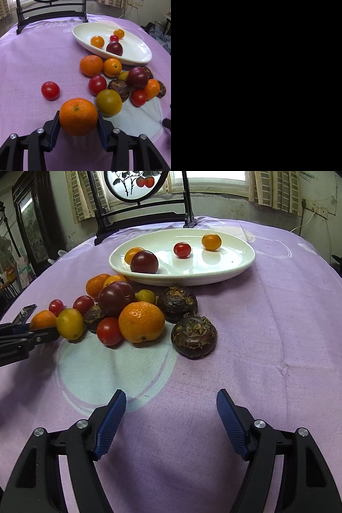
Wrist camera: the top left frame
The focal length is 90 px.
In this picture, how far from the camera is the purple tablecloth at (x=21, y=63) (metres)? Leave out the unit.
0.196
would the tangerine at (x=78, y=116) be more than 0.061 metres across
Reply YES or NO.
NO
How wide is the single red tomato at (x=50, y=90), so I know how far to open the claw (metres)? Leave out the unit.
0.029
What depth does the camera see the white oval dish at (x=137, y=55) at (metres)? Leave out the unit.
0.232
Tell which is farther away: the single red tomato at (x=50, y=90) or the tangerine at (x=78, y=116).
single red tomato
